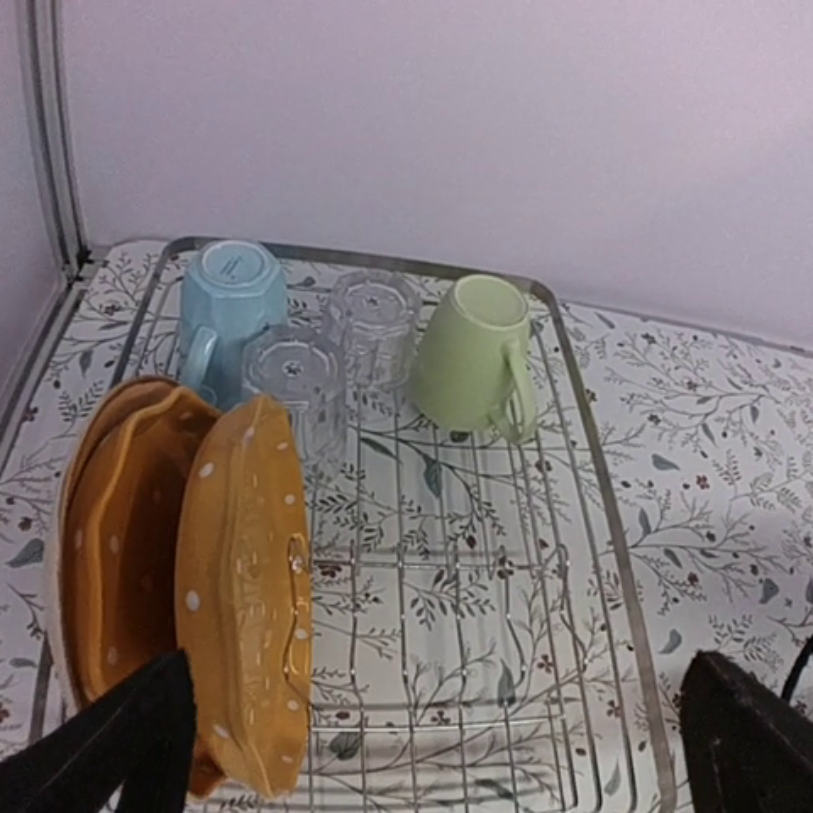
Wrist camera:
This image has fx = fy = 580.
<question>If the light blue mug seen at (232, 283) were knocked straight sideways toward the farther of the photo's left and right edges, which edge would it head for, left or right?</question>
<answer>right</answer>
<question>Sweeping the light blue mug seen at (232, 283) away from the pale green mug seen at (470, 381) means moving it which way in the image, right or left?</question>
<answer>left</answer>
